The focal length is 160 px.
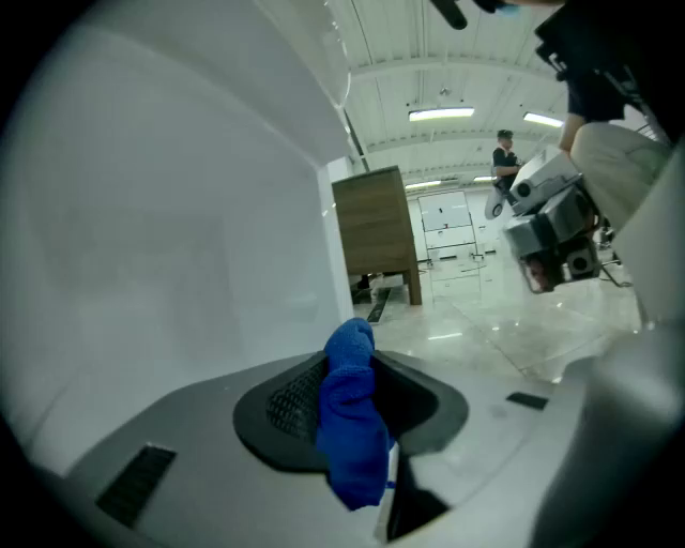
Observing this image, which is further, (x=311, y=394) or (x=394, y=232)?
(x=394, y=232)

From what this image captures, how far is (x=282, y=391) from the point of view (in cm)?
6.0

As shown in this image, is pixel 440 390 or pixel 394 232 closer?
pixel 440 390

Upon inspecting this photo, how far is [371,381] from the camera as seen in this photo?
3.44 inches

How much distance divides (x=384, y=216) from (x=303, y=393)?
0.845m

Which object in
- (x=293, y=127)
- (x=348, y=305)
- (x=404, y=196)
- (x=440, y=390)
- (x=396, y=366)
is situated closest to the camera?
(x=440, y=390)

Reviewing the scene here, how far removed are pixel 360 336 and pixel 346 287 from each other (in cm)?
9.7

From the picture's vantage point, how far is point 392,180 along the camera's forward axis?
2.476 feet

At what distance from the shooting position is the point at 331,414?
7.9 centimetres

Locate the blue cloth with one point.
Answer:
[353, 428]

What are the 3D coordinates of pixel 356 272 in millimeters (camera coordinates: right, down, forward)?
(69, -5, 906)

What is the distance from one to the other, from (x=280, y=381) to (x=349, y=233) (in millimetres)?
865

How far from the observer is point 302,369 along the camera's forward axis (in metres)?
0.078

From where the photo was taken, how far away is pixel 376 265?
861 mm

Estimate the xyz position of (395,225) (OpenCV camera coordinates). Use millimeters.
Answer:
(261, -247, 791)

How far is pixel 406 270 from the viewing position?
2.622ft

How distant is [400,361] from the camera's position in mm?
86

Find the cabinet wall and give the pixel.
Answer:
(162, 237)

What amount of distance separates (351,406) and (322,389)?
0.067 ft
